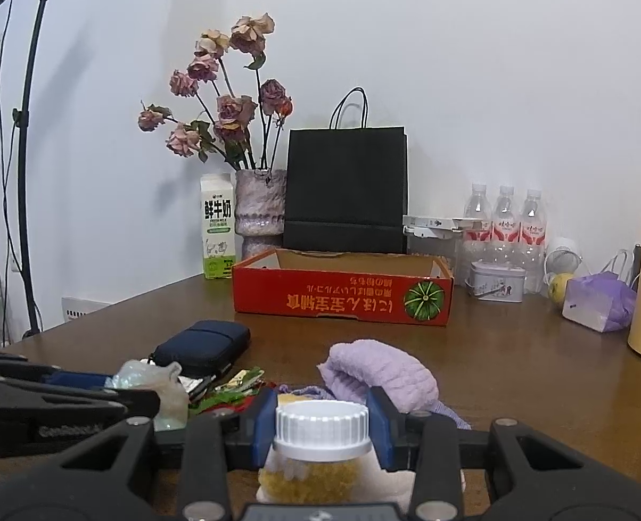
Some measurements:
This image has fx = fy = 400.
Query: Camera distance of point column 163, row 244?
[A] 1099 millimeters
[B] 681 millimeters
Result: A
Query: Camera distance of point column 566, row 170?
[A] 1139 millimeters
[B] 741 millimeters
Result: B
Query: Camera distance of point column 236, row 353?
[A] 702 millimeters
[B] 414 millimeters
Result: B
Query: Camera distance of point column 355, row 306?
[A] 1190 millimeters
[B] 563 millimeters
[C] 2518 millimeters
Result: B
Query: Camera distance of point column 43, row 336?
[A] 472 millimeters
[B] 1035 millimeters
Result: A
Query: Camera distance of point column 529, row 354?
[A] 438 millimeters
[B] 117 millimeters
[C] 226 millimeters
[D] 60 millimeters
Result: A
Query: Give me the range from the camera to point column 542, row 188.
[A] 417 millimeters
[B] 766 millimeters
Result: B
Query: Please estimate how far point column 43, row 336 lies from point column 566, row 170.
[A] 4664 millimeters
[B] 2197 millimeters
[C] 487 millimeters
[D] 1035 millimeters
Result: D
